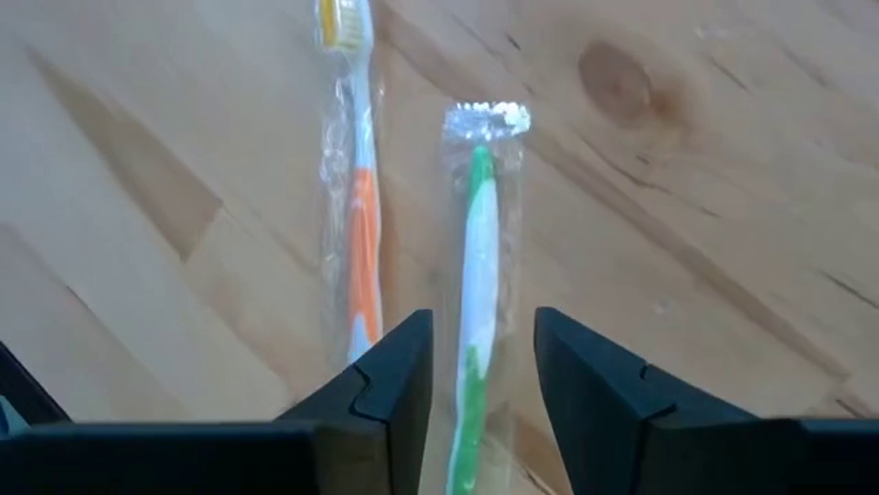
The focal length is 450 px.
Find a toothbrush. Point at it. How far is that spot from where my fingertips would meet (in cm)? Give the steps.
Where the fingertips would meet: at (491, 324), depth ~ 10.9 cm
Toothbrush: at (484, 224), depth ~ 14.1 cm
Forward = object depth - fingertip depth = 14.1 - 10.9 = 3.2 cm
Right of the fingertips ~ 0.1 cm
Down from the fingertips ~ -2.6 cm
Straight-line distance = sqrt(forward**2 + right**2 + down**2) = sqrt(3.2**2 + 0.1**2 + (-2.6)**2) = 4.1 cm
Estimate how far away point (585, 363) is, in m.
0.076
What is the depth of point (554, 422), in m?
0.092
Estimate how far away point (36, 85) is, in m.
0.192
